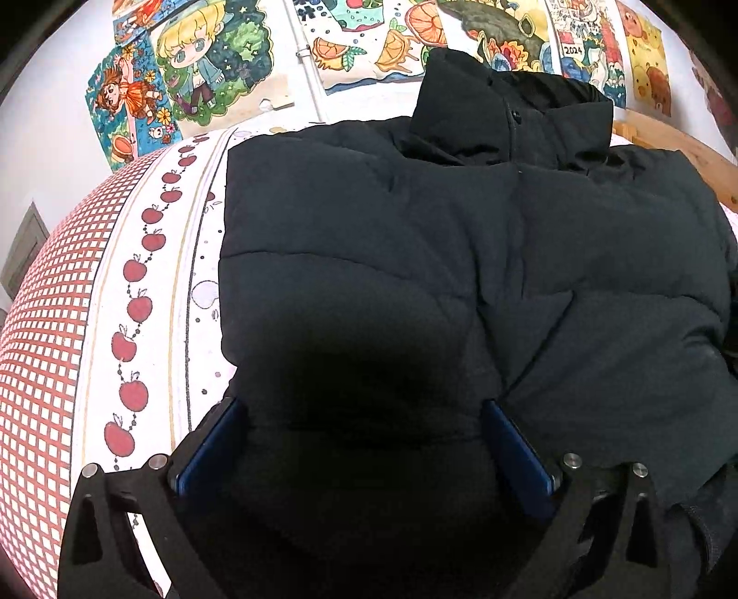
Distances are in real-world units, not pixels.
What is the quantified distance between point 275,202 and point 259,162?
3.5 centimetres

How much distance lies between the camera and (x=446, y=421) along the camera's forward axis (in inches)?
4.24

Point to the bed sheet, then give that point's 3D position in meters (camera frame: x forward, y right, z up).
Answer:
(152,295), at (0.129, -0.120, 0.014)

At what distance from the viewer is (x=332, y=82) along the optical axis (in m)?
0.39

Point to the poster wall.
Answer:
(202, 69)

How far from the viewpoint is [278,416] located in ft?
0.35

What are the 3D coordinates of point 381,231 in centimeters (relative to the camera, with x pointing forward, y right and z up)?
(12.5, 0.8, 4.0)

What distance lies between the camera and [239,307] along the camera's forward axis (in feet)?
0.38

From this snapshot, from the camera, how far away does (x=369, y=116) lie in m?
0.45

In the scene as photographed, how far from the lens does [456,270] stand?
0.12m

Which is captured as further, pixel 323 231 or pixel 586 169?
pixel 586 169

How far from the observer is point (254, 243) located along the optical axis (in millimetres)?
123

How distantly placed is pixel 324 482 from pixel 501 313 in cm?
10.3

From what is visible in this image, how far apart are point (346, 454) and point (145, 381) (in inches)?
4.20

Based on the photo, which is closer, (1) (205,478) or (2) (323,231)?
(1) (205,478)

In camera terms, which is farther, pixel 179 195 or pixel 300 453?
pixel 179 195

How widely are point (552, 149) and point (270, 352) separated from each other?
285mm

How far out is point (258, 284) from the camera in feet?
0.39

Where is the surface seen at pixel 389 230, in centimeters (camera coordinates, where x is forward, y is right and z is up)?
(12.5, 1.1, 4.1)
